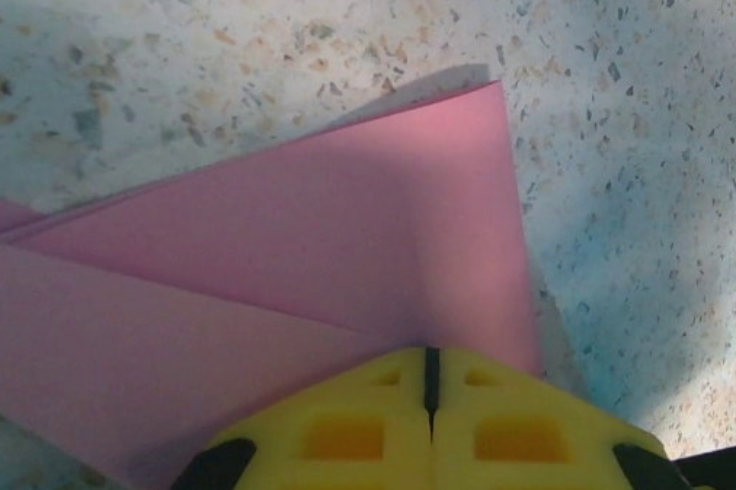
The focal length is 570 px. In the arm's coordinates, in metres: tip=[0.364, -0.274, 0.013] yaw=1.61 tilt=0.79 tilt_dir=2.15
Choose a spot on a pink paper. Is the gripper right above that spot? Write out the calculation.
Pink paper: pixel (125, 370)
Going straight down, the gripper lands at: (420, 373)
Error right in the picture ~ -0.045 m
Error up in the picture ~ 0.014 m
Picture right, in the arm's axes = (cos(yaw), sin(yaw)) = (cos(1.61), sin(1.61)) = (-0.039, 0.999)
Picture up, in the arm's axes = (-sin(yaw), cos(yaw)) = (-0.999, -0.039)
Move = error right * picture right + error up * picture up = -0.045 * (-0.039, 0.999) + 0.014 * (-0.999, -0.039) = (-0.012, -0.046) m
New position = tip + move = (0.364, -0.274) + (-0.012, -0.046) = (0.352, -0.320) m
Distance to move = sqrt((-0.012)**2 + (-0.046)**2) = 0.048 m
Lined up (within 0.02 m)? 0.048 >= 0.02, so no
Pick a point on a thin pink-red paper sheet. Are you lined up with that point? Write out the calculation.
Thin pink-red paper sheet: pixel (131, 322)
Going straight down, the gripper lands at: (420, 373)
Error right in the picture ~ -0.044 m
Error up in the picture ~ 0.020 m
Picture right, in the arm's axes = (cos(yaw), sin(yaw)) = (cos(1.61), sin(1.61)) = (-0.039, 0.999)
Picture up, in the arm's axes = (-sin(yaw), cos(yaw)) = (-0.999, -0.039)
Move = error right * picture right + error up * picture up = -0.044 * (-0.039, 0.999) + 0.020 * (-0.999, -0.039) = (-0.018, -0.045) m
New position = tip + move = (0.364, -0.274) + (-0.018, -0.045) = (0.346, -0.319) m
Distance to move = sqrt((-0.018)**2 + (-0.045)**2) = 0.048 m
Lined up (within 0.02 m)? 0.048 >= 0.02, so no
